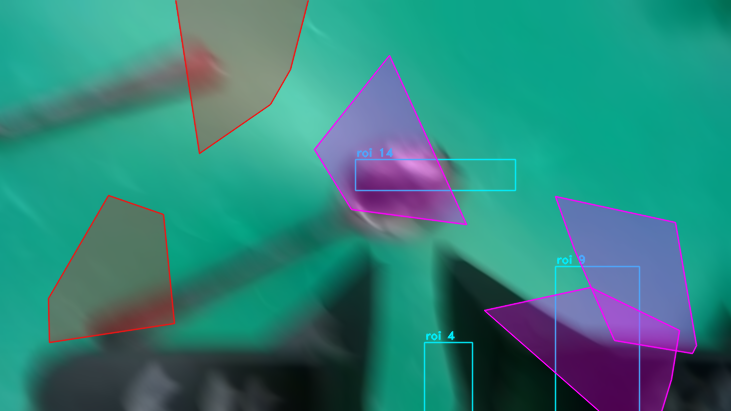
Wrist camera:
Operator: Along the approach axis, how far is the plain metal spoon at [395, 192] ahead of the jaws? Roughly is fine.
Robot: 7 cm.
